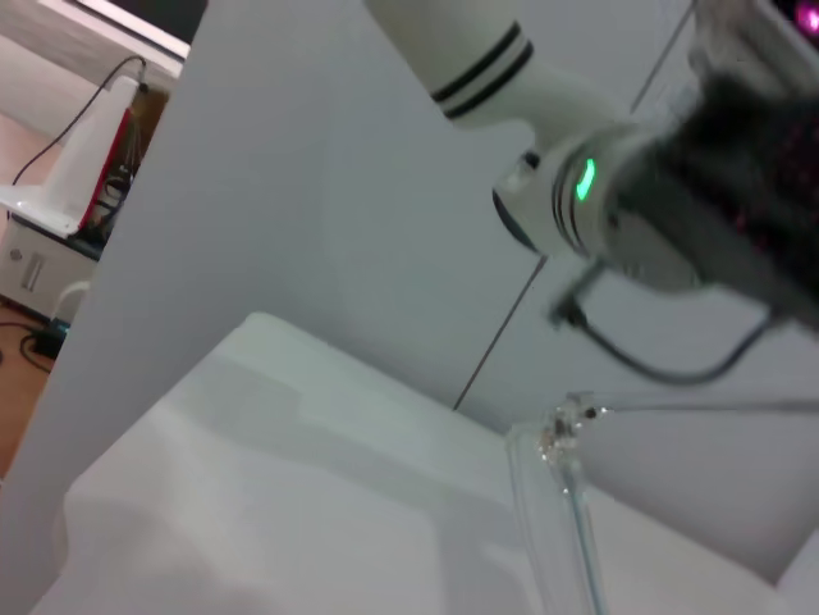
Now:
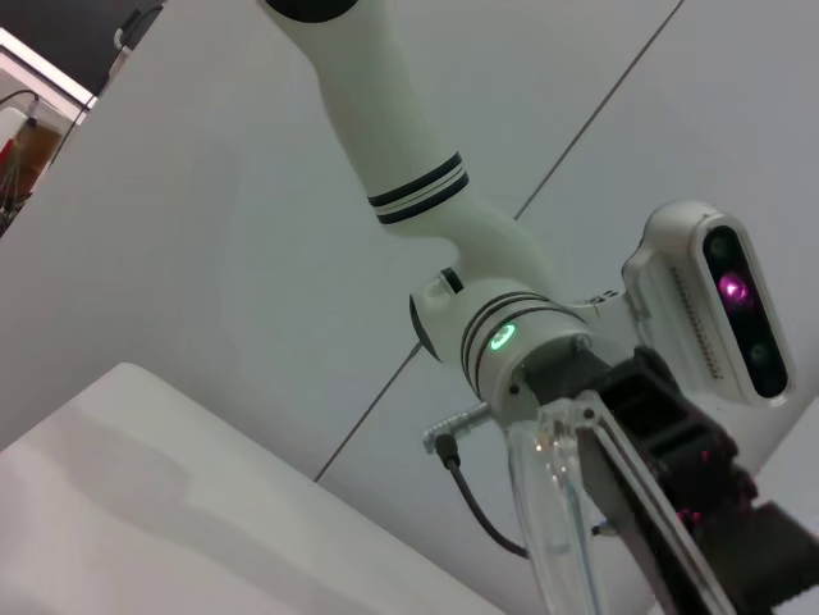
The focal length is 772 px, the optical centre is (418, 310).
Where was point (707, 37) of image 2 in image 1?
out of view
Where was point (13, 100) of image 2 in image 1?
[124, 68]
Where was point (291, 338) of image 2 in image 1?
[411, 270]
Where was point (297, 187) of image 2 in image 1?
[397, 111]
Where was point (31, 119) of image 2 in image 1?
[142, 85]
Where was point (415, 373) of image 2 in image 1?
[543, 290]
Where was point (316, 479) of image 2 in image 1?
[455, 408]
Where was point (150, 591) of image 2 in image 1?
[302, 536]
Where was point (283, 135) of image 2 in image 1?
[375, 57]
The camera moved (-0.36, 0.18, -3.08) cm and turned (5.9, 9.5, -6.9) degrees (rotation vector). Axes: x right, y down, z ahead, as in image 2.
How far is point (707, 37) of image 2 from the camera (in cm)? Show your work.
In image 1: out of view, so can't triangulate
Depth ≈ 75.6 cm
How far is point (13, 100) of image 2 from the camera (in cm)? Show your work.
In image 1: (124, 68)
Lens distortion: small
Corrected for the turn = (124, 68) rotated by (-5.9, -9.5, 6.9) degrees = (7, 95)
Parallax in x = 7 − 13 = -6 px, too small to triangulate
Depth ≈ 167.3 cm
